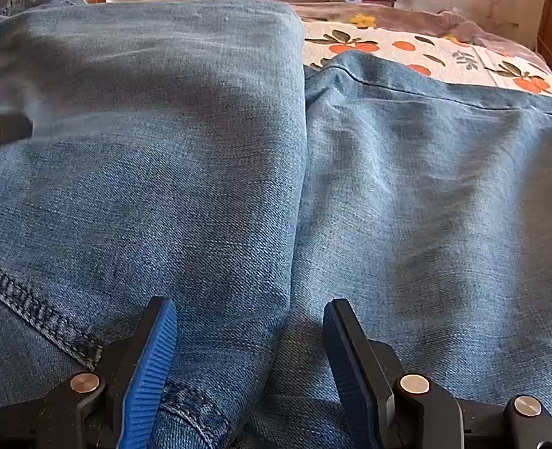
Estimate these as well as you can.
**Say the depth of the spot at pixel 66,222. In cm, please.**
13.6

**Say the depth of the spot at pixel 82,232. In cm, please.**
13.4

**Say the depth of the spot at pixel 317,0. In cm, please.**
181.8

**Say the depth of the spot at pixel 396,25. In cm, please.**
115.4

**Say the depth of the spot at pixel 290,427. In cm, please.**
10.9

